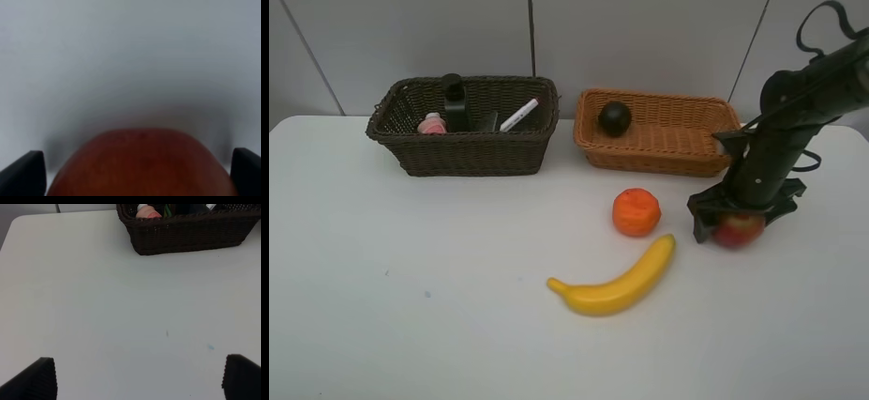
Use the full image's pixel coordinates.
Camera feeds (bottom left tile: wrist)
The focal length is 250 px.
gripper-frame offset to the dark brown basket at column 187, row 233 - right by 0.101 meters, up by 0.014 meters and forward by 0.375 meters
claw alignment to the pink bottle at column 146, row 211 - right by 0.027 meters and up by 0.050 meters
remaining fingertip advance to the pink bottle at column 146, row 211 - 0.420 meters
